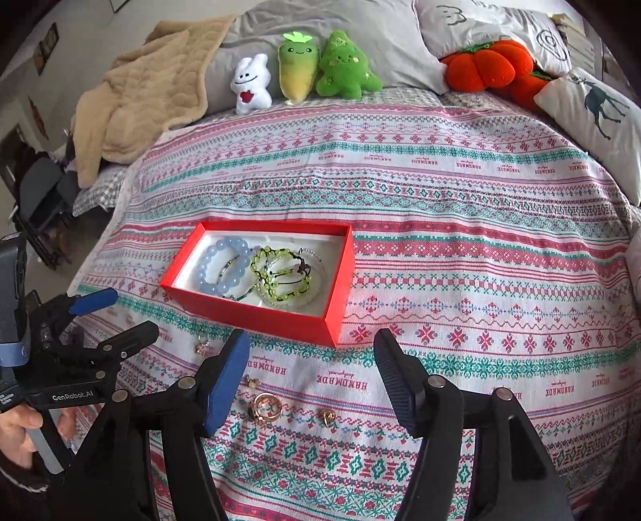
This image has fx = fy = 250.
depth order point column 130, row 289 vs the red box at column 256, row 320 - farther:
point column 130, row 289
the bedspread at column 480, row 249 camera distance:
21.4 centimeters
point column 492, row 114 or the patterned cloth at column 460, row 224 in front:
the patterned cloth at column 460, row 224
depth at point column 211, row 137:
46.9 centimeters
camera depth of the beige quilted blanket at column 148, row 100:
62.5 centimeters
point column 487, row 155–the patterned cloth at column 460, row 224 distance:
17.0 centimeters
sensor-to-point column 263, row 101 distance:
55.2 centimeters
